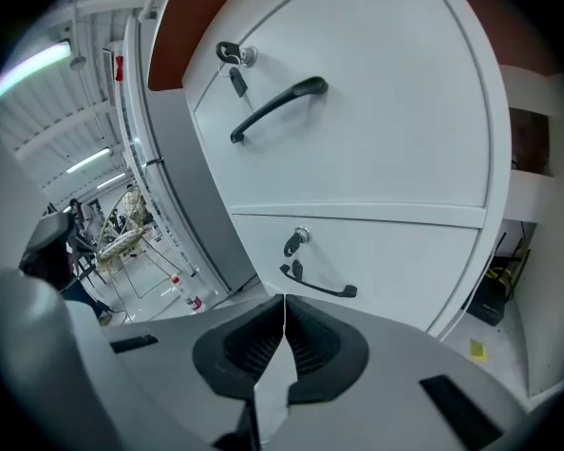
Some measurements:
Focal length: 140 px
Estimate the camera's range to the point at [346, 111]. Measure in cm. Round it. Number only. 7
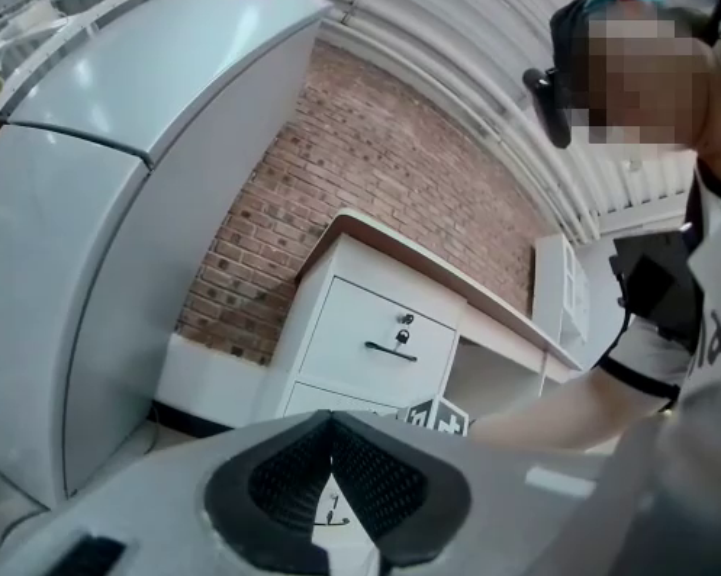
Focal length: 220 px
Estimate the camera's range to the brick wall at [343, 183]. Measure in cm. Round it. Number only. 105
